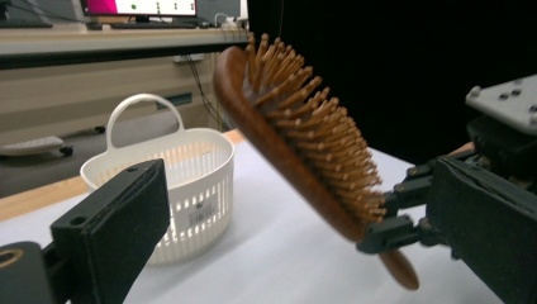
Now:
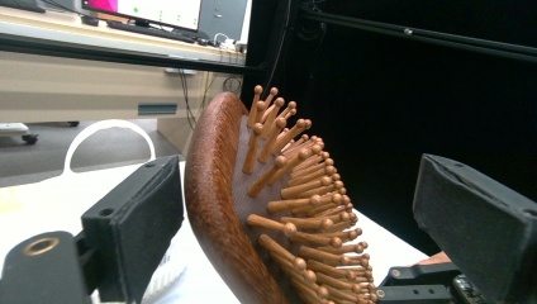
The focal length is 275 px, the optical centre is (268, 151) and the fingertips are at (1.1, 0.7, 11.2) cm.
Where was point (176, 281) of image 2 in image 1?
[225, 232]
